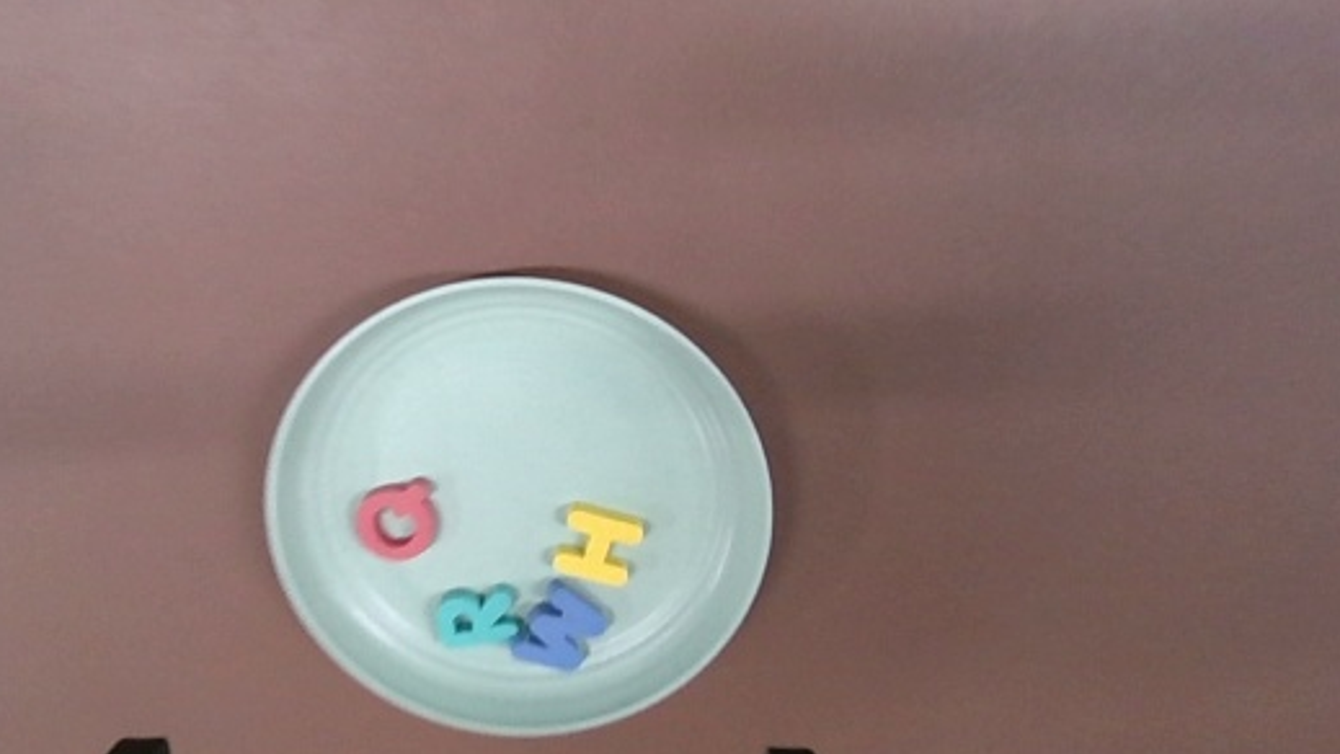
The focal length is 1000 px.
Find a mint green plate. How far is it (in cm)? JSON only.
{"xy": [538, 396], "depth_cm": 40.1}
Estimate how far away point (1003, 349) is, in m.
0.39
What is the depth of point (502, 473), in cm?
41.3
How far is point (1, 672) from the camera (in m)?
0.46
